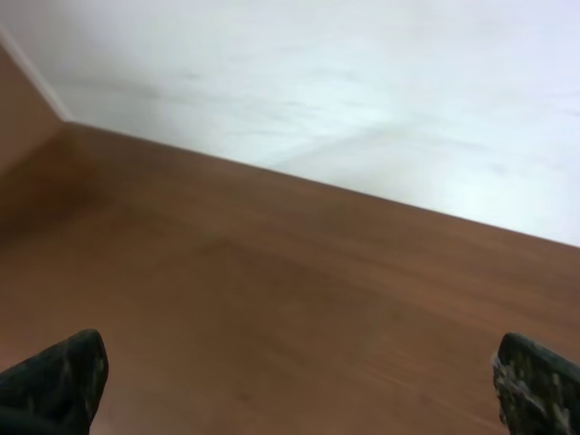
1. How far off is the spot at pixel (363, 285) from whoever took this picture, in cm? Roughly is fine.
49 centimetres
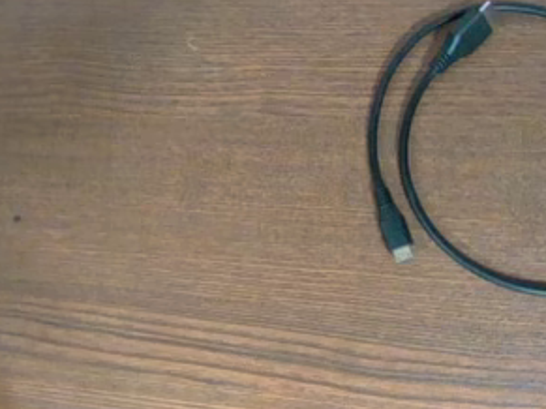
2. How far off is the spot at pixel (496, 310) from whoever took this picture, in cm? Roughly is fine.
36 centimetres
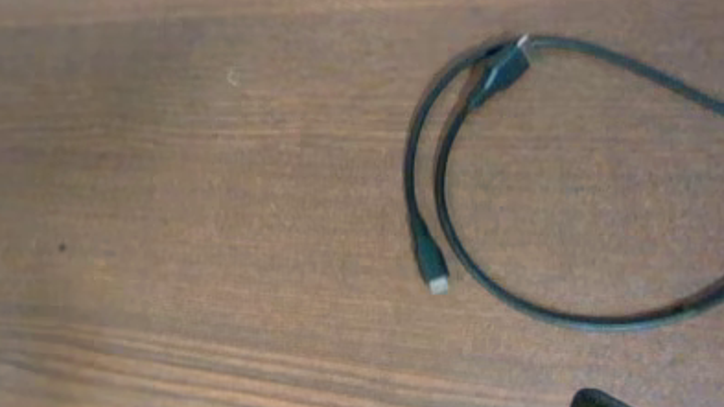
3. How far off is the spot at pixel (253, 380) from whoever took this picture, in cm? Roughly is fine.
37 centimetres
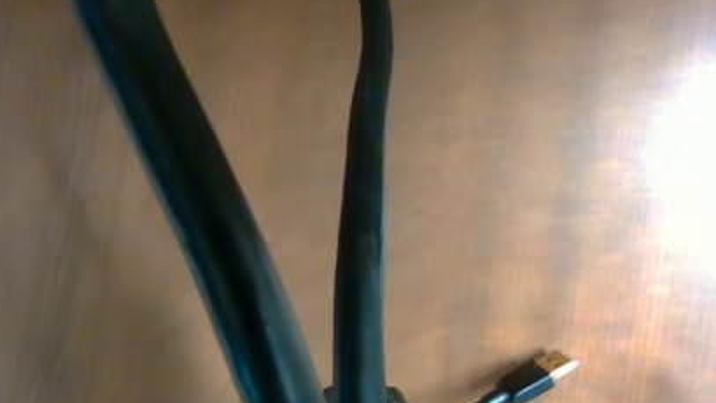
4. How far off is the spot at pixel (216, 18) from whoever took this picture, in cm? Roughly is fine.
29 centimetres
